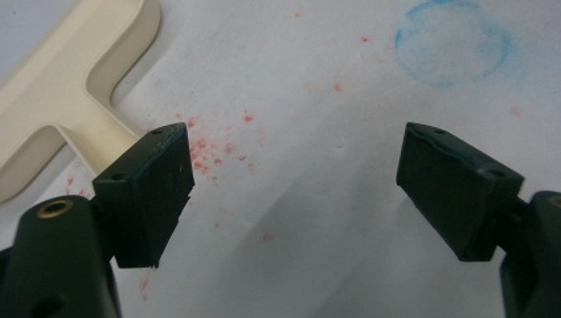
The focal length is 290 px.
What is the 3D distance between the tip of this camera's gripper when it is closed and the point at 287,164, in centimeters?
2.4

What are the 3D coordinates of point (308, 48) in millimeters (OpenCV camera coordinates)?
(15, -57, 148)

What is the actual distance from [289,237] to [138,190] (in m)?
0.07

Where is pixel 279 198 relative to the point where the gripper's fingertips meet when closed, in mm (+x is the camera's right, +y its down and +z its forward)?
(-5, 22, 18)

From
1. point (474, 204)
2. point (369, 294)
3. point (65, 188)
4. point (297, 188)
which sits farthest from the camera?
point (65, 188)

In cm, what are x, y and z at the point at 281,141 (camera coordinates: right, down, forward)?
(0.0, -0.9, 13.5)

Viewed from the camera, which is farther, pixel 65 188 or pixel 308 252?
pixel 65 188

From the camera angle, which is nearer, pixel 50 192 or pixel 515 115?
pixel 515 115

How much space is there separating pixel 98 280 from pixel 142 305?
0.09 meters

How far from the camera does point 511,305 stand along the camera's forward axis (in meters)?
0.06

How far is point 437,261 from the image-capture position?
4.04 inches

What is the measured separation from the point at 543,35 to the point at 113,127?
0.705 ft

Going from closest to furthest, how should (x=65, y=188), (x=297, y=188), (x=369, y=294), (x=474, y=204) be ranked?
1. (x=474, y=204)
2. (x=369, y=294)
3. (x=297, y=188)
4. (x=65, y=188)

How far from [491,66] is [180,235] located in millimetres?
155

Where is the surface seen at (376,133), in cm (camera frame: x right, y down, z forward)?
(4.1, -1.1, 12.4)

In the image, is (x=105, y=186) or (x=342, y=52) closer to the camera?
(x=105, y=186)

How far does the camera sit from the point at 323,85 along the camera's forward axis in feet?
0.46

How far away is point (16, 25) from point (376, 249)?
1.047 feet

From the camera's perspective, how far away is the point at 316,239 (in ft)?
0.38

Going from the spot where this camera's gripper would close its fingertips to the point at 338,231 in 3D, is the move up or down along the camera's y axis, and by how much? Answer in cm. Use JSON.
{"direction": "down", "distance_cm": 3.3}

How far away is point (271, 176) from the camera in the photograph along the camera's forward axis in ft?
0.43

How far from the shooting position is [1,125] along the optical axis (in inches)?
7.72

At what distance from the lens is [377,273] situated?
106 mm

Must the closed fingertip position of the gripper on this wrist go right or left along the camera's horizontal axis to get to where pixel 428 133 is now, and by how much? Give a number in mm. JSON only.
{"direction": "right", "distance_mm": 38}

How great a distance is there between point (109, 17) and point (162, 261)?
0.18 meters

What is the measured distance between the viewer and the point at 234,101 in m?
0.15

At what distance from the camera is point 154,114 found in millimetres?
162
